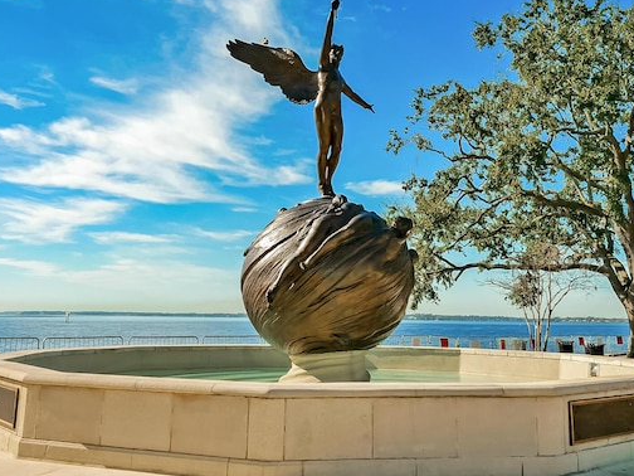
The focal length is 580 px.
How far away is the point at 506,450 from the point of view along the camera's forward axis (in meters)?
5.74

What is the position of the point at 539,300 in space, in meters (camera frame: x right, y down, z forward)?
(11.60, 3.25, 29.82)

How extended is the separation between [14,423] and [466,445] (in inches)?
189

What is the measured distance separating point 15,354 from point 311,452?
5.61m

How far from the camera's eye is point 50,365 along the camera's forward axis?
996 cm

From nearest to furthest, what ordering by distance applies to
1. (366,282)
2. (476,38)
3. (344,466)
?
(344,466) → (366,282) → (476,38)

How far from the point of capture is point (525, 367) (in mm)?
11809

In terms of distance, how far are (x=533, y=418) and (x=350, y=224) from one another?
136 inches

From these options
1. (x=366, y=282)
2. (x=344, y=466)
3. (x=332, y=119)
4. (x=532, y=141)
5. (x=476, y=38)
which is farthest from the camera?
(x=476, y=38)

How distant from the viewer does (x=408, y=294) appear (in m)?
8.83

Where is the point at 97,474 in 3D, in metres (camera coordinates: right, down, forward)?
(-2.09, 2.25, 5.74)

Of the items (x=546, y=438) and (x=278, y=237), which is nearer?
(x=546, y=438)

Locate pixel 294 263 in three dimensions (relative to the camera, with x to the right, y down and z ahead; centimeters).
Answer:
(-29, 34, 785)

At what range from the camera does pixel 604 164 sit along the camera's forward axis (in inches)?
953

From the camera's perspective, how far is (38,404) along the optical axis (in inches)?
245

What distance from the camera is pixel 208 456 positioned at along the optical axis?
18.5 ft

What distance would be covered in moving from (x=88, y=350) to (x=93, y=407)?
5279 millimetres

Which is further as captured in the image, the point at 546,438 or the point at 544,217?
the point at 544,217

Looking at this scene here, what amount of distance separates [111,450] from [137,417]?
16.2 inches

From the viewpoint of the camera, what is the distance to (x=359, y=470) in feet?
18.2

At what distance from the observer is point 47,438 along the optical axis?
20.3 ft

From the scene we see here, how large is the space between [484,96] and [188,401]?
79.4 ft

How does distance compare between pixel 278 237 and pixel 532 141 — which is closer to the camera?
pixel 278 237
